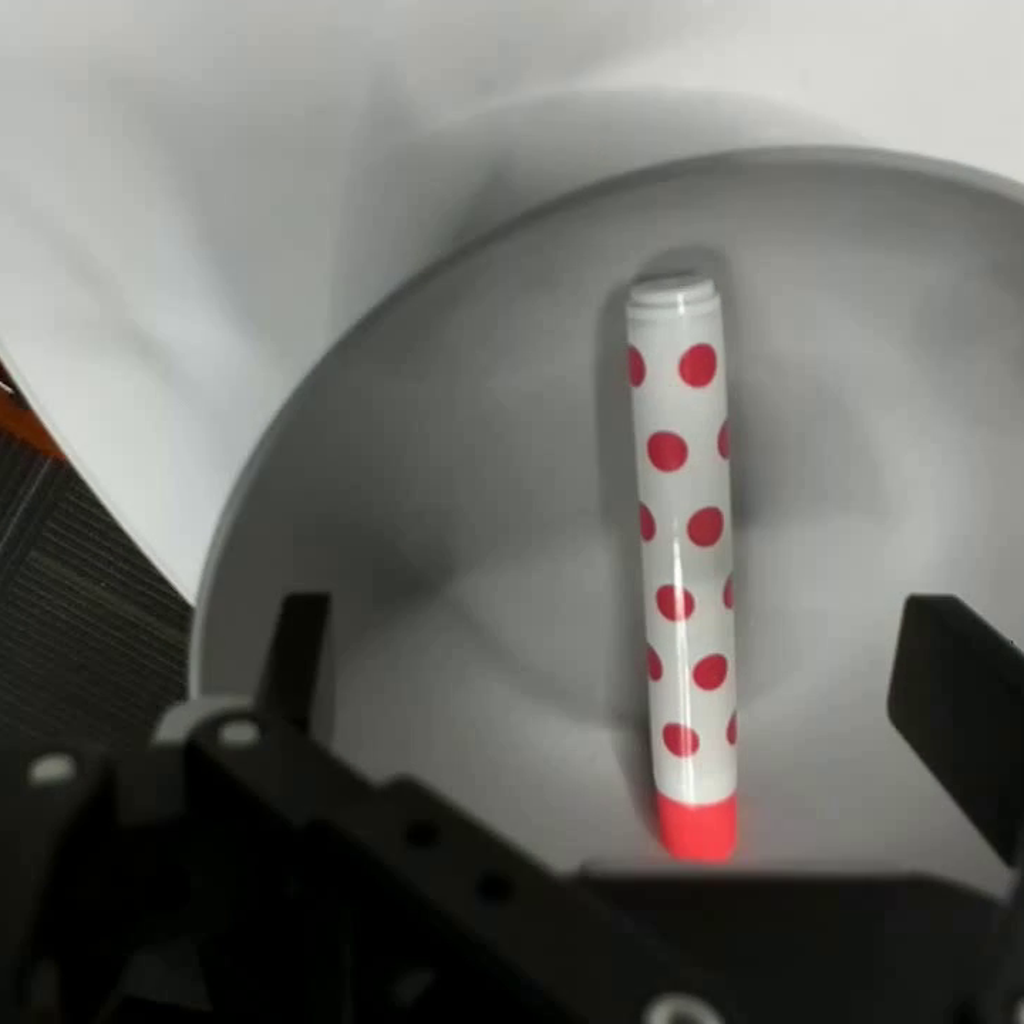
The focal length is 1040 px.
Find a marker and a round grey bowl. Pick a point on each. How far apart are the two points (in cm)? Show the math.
Marker: pixel (689, 568), depth: about 21.0 cm
Round grey bowl: pixel (421, 497), depth: about 21.0 cm
Gap across the image: about 5.6 cm
Depth gap = 21.0 - 21.0 = 0.0 cm
Straight-line distance = sqrt(gap across the image^2 + depth gap^2) = sqrt(5.6^2 + 0.0^2) = 5.6 cm
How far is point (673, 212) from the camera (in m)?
0.181
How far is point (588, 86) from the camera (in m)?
0.193
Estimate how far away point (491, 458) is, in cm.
21.5
